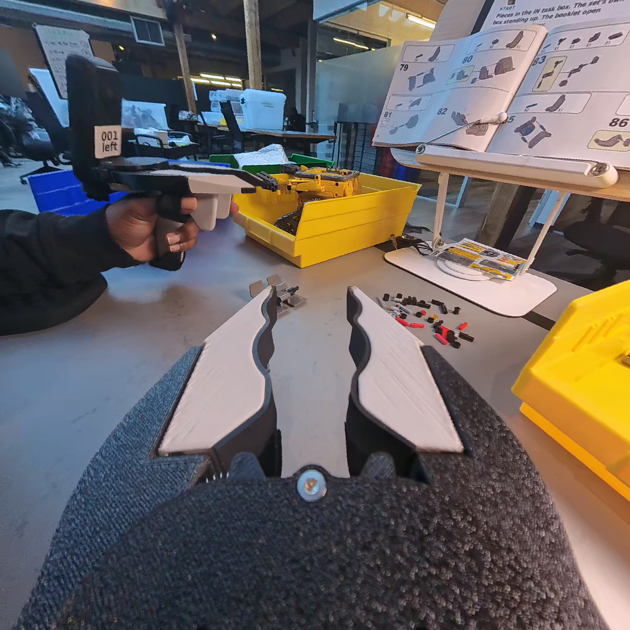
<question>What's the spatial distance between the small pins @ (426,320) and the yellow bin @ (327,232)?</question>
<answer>Around 19.8 cm, point to point.</answer>
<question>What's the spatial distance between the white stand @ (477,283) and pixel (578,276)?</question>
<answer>Around 191.4 cm, point to point.</answer>
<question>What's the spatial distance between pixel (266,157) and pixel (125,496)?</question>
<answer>Around 83.7 cm, point to point.</answer>
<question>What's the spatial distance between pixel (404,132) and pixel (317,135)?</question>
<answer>Around 334.6 cm, point to point.</answer>
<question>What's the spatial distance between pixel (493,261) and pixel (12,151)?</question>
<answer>Around 694.3 cm, point to point.</answer>
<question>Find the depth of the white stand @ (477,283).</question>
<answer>39.9 cm.</answer>
